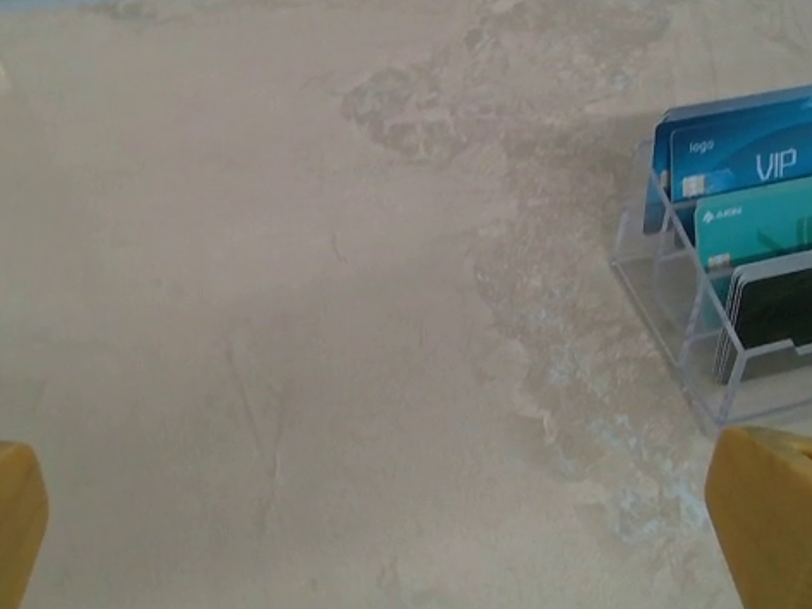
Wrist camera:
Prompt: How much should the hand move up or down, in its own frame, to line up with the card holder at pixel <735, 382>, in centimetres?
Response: 10 down

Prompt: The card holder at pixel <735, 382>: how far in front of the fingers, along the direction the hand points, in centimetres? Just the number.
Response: 14

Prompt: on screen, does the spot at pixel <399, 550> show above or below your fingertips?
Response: below

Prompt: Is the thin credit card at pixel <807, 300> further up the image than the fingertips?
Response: yes

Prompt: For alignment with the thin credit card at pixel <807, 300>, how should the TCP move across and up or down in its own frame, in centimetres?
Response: 18 right, 8 down

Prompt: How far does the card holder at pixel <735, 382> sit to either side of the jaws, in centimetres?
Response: 15 right

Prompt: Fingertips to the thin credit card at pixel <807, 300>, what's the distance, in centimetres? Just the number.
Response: 26

